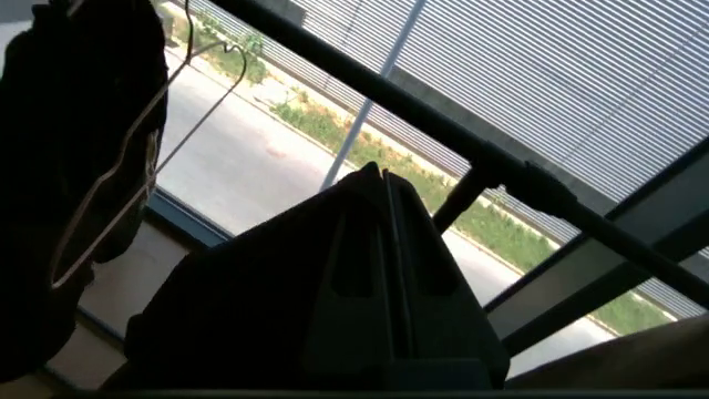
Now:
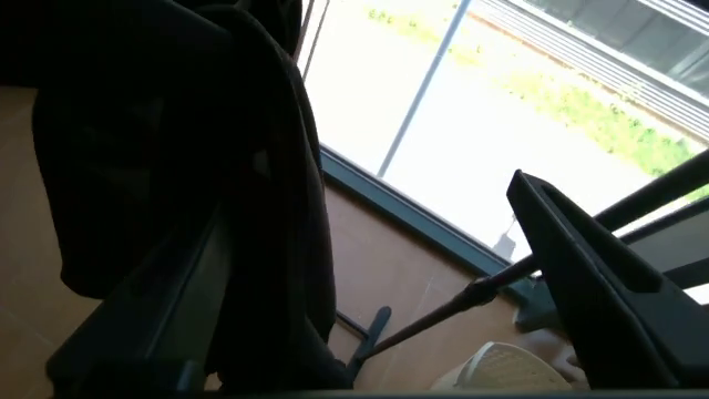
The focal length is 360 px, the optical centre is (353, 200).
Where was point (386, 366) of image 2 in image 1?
out of view
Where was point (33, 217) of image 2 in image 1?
out of view
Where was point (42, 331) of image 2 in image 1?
out of view
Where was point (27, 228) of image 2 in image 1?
out of view
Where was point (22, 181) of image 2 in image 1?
out of view
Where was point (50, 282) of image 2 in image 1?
out of view
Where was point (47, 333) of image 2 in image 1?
out of view
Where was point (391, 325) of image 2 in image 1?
out of view
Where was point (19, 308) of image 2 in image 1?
out of view
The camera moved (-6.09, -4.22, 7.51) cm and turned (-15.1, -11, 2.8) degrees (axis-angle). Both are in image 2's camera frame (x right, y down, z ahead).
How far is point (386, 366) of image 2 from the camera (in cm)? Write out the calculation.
In image 1: out of view, so can't triangulate
Depth: about 116.7 cm
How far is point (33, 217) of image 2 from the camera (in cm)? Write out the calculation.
In image 1: out of view, so can't triangulate
Depth: about 114.9 cm
